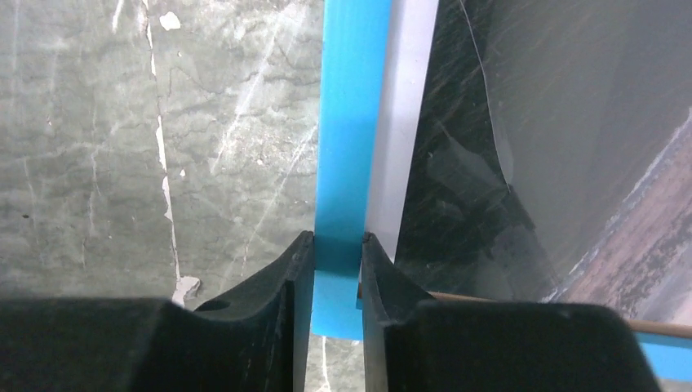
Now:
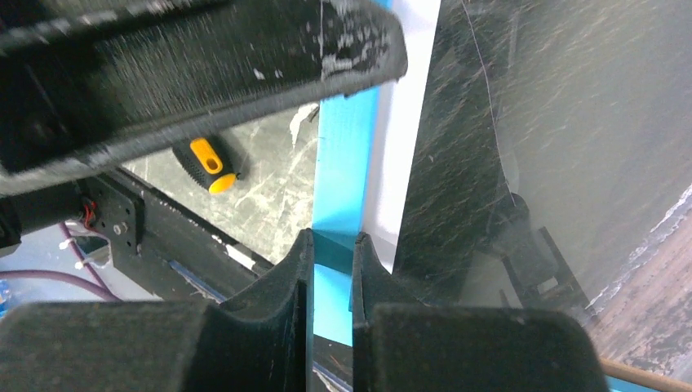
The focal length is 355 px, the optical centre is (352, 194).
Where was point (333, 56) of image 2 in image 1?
moved
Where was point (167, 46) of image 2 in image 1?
moved
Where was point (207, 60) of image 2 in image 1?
moved
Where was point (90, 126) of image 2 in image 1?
moved
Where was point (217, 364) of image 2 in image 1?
on the gripper
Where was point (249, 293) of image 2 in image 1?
on the gripper
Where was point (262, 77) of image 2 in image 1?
moved
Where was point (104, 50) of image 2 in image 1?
moved
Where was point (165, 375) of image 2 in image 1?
on the gripper
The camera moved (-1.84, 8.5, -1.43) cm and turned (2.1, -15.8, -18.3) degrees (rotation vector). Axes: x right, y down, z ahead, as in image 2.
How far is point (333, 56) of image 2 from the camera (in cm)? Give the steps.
Same point in image 1: it moved, so can't triangulate
Depth by eye: about 7.3 cm
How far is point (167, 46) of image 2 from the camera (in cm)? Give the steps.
Same point in image 1: it moved, so can't triangulate
Depth by eye: about 6.8 cm
